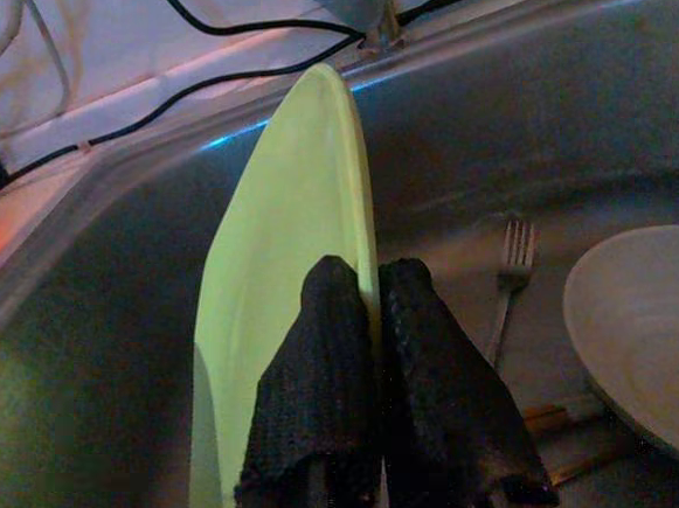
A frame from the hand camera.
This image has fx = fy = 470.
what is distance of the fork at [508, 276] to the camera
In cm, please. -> 37.2 centimetres
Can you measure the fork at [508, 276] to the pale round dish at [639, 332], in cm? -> 9.6 centimetres
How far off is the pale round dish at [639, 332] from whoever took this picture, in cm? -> 30.7 centimetres
